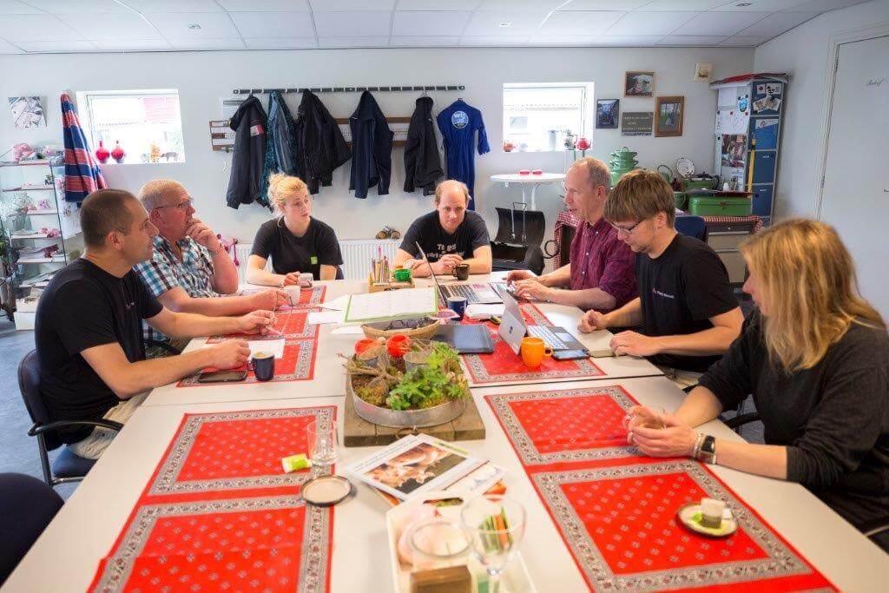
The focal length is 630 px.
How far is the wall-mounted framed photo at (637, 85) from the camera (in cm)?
619.9
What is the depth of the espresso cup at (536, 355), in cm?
206.6
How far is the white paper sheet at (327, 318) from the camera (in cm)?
274.2
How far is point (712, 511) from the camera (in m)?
1.192
